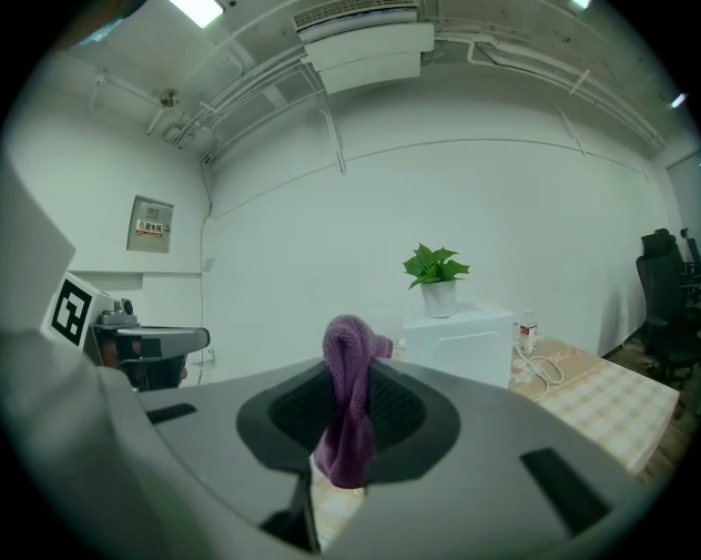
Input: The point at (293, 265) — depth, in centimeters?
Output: Close to 132.4 centimeters.
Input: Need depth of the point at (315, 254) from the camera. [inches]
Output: It's 50.0 inches away.
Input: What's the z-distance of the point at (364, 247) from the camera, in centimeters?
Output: 117.1 centimeters, roughly.
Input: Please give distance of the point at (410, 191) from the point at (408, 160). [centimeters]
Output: roughly 27.5 centimeters
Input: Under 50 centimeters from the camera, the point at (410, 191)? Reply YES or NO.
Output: NO
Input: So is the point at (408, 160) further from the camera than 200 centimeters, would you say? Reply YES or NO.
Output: NO
